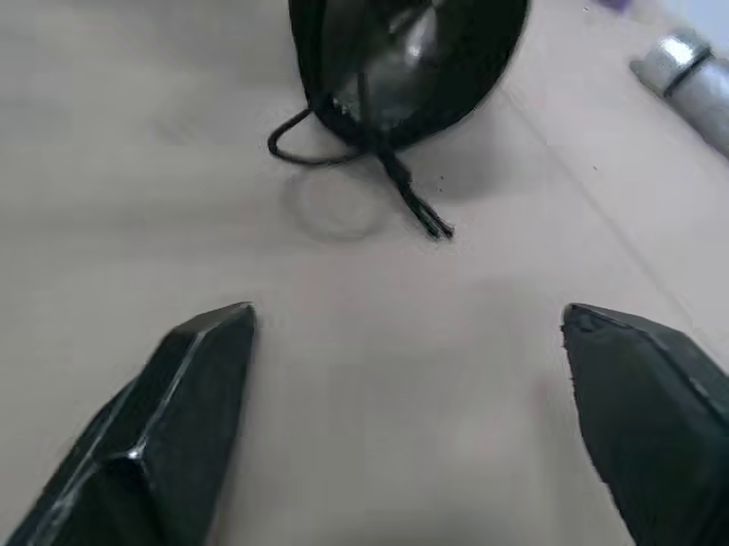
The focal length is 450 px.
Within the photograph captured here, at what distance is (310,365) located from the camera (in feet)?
0.336

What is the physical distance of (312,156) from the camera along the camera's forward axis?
0.136 m

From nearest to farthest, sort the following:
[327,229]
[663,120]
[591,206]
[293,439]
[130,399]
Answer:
[130,399]
[293,439]
[327,229]
[591,206]
[663,120]

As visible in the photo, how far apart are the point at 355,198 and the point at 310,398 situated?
0.206ft

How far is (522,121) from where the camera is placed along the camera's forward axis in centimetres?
19.3

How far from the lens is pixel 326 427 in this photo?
3.76 inches

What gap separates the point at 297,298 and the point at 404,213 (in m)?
0.047

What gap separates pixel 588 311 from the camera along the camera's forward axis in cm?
9.2

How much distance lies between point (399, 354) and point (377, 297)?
0.055 feet

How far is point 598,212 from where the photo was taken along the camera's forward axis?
0.576 ft

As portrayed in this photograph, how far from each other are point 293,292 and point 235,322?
0.025 metres

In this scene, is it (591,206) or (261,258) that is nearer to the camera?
(261,258)

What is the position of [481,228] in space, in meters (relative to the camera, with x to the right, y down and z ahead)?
(0.039, -0.014, 0.145)

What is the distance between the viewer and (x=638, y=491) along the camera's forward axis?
0.225 feet

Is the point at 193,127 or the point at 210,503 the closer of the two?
the point at 210,503

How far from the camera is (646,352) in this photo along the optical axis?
70 mm

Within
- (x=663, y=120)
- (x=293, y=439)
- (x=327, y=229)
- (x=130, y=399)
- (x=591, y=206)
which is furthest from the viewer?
(x=663, y=120)

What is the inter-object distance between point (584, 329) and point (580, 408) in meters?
0.016

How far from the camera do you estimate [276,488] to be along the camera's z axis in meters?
0.086

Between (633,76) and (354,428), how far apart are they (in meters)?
0.295

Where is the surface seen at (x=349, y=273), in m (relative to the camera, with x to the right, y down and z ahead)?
(-0.003, 0.000, 0.121)

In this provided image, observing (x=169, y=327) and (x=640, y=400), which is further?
(x=169, y=327)

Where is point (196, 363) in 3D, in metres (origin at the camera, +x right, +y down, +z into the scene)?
(-0.025, 0.014, 0.069)
